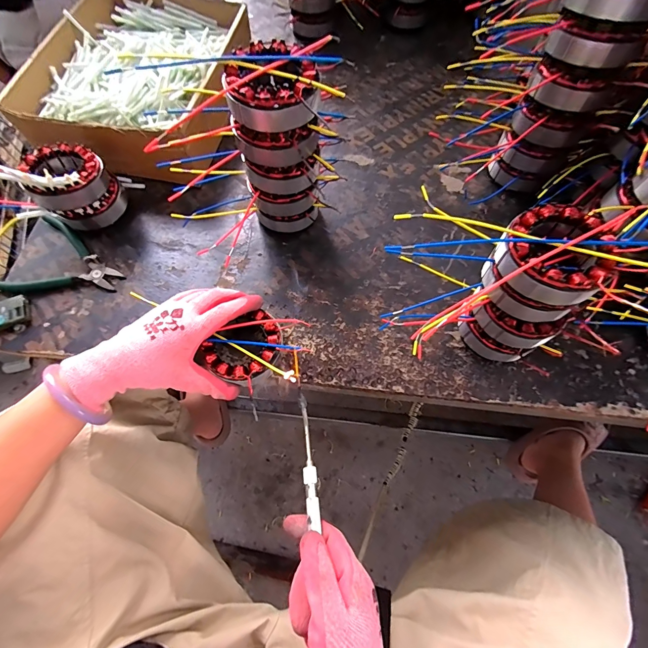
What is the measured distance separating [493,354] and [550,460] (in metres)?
0.41

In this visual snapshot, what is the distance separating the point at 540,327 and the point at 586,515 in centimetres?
41.3

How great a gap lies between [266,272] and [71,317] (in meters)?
0.24

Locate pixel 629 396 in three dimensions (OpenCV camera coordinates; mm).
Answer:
(342, 81, 372)

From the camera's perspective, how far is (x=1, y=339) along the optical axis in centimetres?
38.9

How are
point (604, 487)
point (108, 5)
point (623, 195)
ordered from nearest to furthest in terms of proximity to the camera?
point (623, 195) < point (108, 5) < point (604, 487)

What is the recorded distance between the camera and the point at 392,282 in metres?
0.43

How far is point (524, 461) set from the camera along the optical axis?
2.209ft

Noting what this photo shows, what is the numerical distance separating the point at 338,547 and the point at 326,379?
6.30 inches

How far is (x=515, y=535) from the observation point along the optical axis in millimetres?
467

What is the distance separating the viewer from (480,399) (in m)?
0.37

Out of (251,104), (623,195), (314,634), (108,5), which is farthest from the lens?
(108,5)

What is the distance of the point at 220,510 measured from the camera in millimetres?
811

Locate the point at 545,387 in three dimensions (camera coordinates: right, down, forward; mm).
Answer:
(250, 71, 376)

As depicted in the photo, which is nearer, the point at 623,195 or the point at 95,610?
the point at 95,610

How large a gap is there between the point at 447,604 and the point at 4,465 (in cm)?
47.6

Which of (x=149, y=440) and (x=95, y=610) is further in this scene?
(x=149, y=440)

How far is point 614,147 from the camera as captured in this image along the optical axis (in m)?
0.41

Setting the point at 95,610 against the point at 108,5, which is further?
the point at 108,5

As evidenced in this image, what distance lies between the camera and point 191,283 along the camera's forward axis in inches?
16.74

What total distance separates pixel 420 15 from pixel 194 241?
0.64 metres

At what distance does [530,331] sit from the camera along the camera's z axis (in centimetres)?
32.5

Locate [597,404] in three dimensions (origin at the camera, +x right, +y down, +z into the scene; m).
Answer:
(0.302, 0.089, 0.368)
